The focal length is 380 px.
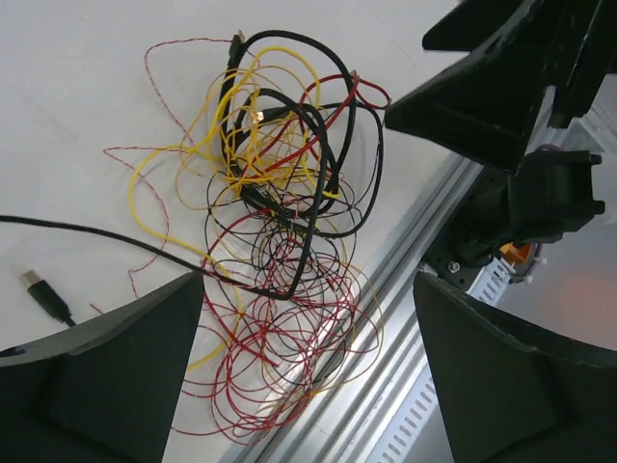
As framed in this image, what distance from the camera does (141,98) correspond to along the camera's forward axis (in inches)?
15.41

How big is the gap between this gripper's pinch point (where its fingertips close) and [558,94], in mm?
145

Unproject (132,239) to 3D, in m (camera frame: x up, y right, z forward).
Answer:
(0.004, -0.158, 0.367)

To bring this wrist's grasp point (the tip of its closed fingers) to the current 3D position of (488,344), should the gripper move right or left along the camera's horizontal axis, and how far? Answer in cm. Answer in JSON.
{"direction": "right", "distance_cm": 4.6}

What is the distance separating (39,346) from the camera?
8.1cm

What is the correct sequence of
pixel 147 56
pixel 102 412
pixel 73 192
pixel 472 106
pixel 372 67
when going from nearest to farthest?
pixel 102 412 → pixel 472 106 → pixel 73 192 → pixel 147 56 → pixel 372 67

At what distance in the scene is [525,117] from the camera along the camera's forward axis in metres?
0.170

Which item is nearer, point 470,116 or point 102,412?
point 102,412

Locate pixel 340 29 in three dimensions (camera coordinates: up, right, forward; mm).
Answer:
(270, 57, 468)

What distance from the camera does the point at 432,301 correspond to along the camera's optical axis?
12.4 cm

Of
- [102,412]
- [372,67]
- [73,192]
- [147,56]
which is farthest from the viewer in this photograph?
[372,67]

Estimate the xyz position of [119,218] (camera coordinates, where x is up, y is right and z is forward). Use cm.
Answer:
(2.5, -17.2, 36.9)

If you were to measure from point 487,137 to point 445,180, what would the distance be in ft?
1.015

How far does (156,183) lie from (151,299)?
0.297 m

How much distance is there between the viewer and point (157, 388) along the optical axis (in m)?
0.108

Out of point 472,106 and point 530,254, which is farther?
point 530,254

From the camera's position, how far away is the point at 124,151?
379mm

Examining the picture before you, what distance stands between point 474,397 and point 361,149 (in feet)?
1.277

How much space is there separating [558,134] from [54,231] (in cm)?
67.6

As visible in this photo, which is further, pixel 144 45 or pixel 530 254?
pixel 530 254

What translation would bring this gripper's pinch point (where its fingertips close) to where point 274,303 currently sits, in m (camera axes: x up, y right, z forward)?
(-0.046, -0.022, 0.248)

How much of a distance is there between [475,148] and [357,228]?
0.765 feet

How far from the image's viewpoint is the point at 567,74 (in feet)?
0.483

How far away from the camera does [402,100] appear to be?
20.7cm

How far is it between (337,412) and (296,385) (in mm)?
55

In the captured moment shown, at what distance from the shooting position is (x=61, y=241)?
35.5 cm

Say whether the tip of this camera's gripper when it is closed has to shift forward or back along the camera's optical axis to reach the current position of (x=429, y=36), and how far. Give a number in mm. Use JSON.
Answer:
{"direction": "forward", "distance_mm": 107}
